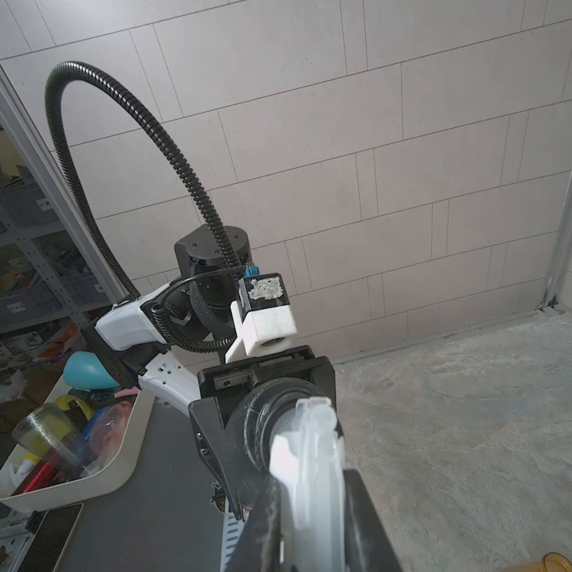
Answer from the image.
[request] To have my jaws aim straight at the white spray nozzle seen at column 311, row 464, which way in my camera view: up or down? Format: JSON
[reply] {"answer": "up"}
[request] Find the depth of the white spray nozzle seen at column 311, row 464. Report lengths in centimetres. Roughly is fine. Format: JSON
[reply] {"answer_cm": 9}
